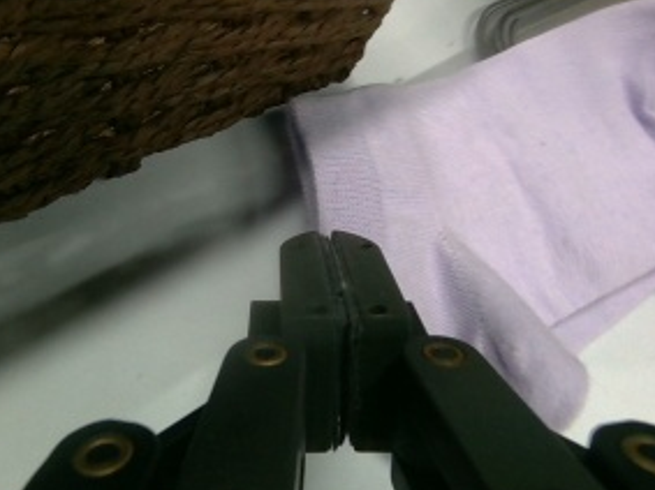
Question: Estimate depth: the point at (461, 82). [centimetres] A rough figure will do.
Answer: 15 centimetres, roughly.

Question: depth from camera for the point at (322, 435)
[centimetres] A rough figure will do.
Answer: I'd say 8 centimetres.

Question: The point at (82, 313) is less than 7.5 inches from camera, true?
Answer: yep

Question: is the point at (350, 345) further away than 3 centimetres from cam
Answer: yep

